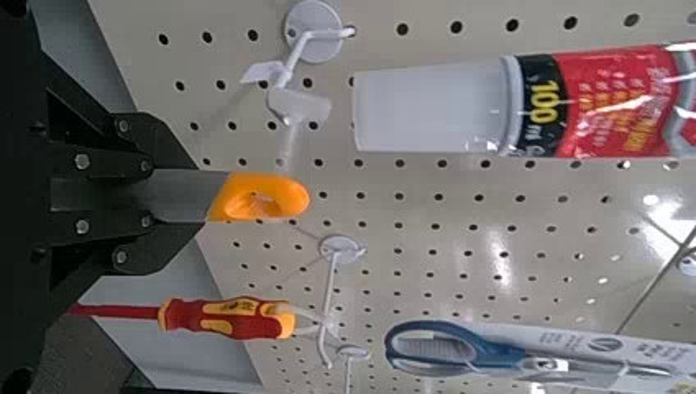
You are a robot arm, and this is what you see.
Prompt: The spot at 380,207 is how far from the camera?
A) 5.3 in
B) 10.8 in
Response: B

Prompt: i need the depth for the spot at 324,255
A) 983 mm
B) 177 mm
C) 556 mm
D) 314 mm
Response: D

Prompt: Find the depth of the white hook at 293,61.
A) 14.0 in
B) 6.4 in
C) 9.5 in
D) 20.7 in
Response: B

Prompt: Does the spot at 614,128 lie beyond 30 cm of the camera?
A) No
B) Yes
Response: A

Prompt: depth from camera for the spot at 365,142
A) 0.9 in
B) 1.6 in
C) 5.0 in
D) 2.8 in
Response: C

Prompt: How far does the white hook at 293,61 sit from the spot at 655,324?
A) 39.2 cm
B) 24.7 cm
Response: A

